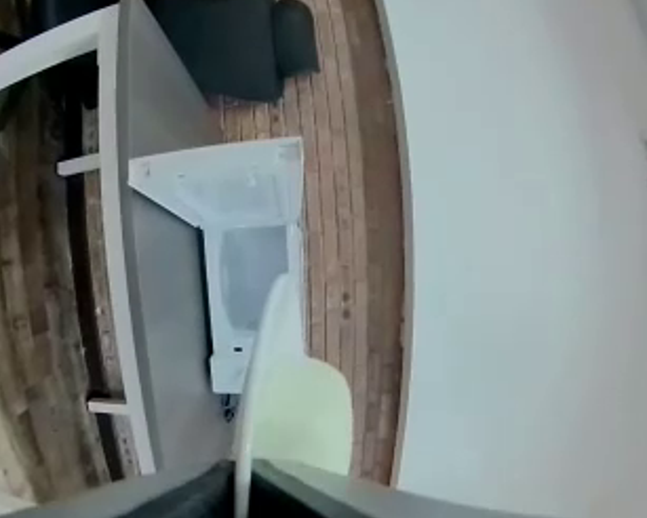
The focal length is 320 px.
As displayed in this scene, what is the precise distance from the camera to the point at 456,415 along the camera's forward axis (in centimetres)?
122.1

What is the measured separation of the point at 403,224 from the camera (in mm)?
1324

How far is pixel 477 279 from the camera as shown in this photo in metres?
1.22

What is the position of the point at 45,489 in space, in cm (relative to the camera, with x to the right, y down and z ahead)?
(-104.5, 88.4, 71.9)

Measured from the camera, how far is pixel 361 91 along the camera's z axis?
1.31 meters

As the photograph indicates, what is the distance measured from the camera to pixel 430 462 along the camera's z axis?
1215 millimetres

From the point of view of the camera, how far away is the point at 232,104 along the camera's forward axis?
49.51 inches

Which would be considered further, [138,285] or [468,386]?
[468,386]

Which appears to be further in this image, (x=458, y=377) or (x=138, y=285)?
(x=458, y=377)

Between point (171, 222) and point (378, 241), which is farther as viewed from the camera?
point (378, 241)

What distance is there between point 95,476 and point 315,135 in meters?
1.88

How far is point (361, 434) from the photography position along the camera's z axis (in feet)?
4.33

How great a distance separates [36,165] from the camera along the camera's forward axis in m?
0.96

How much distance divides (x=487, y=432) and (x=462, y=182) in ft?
3.39

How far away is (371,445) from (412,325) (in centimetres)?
61.5

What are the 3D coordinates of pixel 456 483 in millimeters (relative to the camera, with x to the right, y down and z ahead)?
(656, 976, 1230)

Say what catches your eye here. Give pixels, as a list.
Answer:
- dish (251,409)

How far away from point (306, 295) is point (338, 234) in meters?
0.28
